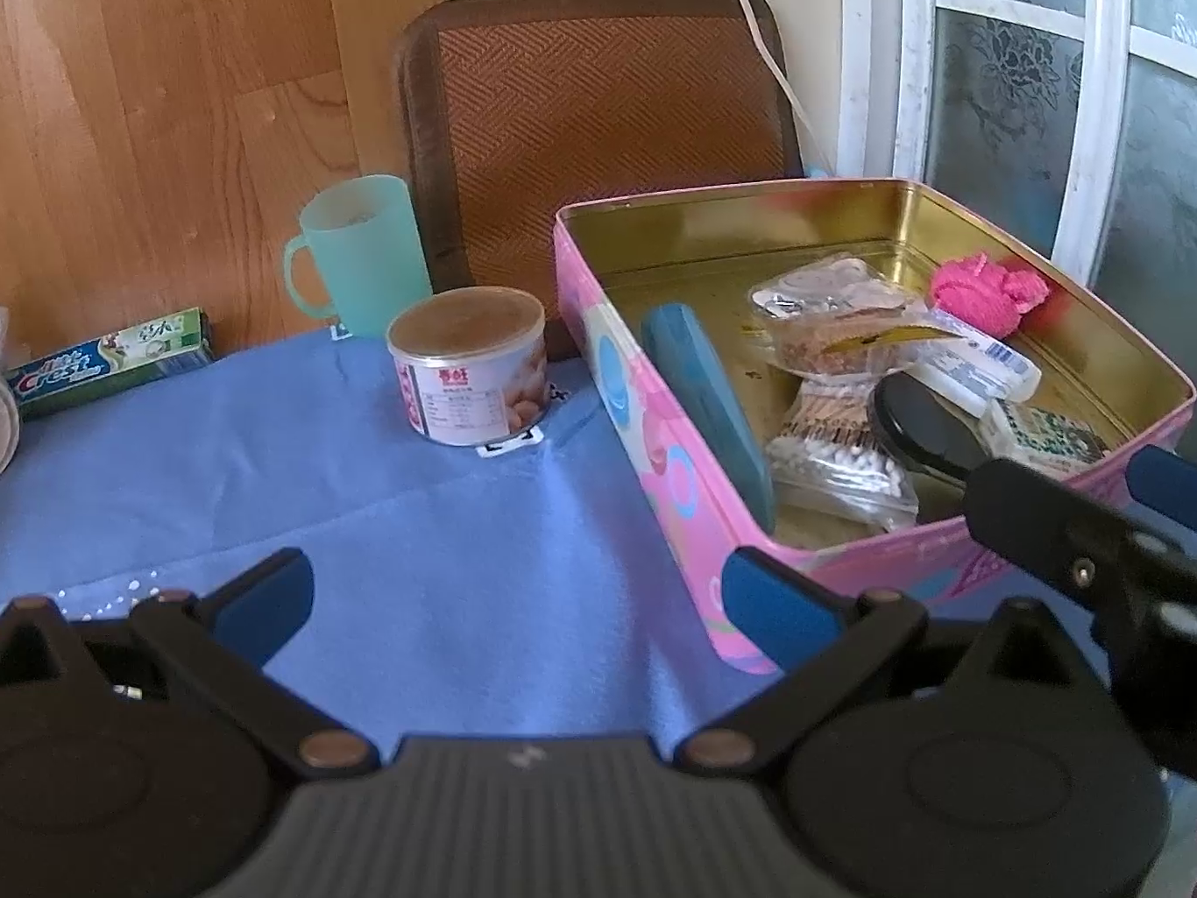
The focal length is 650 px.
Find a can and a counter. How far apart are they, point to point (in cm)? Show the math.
Can: at (467, 365), depth ≈ 32.4 cm
Counter: at (423, 501), depth ≈ 31.7 cm
Difference across the image ≈ 7.0 cm
Depth difference = 32.4 − 31.7 = 0.7 cm
Straight-line distance = √(difference across the image² + depth difference²) = √(7.0² + 0.7²) = 7.0 cm
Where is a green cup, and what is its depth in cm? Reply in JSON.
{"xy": [357, 256], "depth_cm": 44.1}
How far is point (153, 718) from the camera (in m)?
0.057
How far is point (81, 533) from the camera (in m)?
0.315
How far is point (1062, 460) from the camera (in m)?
0.237
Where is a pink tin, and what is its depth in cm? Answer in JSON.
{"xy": [651, 449], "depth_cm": 27.8}
